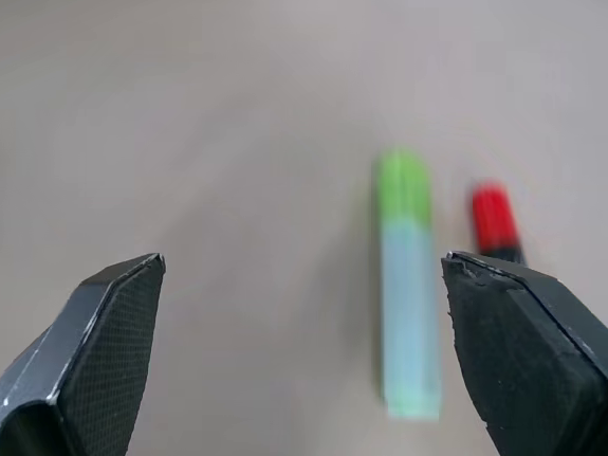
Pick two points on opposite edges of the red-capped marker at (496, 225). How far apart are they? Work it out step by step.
Physical span ~ 1.9 cm
Edges: (474, 231), (515, 221)
Span in pixels = sqrt((515 - 474)**2 + (231 - 221)**2) = 42 px
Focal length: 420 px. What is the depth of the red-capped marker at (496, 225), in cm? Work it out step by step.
Distance = focal length * physical span / span in pixels = 420 * 1.9 / 42 = 19.0 cm
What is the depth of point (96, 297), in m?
0.07
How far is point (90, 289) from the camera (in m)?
0.07
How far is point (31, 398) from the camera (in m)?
0.06
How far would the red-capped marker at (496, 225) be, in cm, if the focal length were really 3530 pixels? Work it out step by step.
Distance = focal length * physical span / span in pixels = 3530 * 1.9 / 42 = 159.7 cm
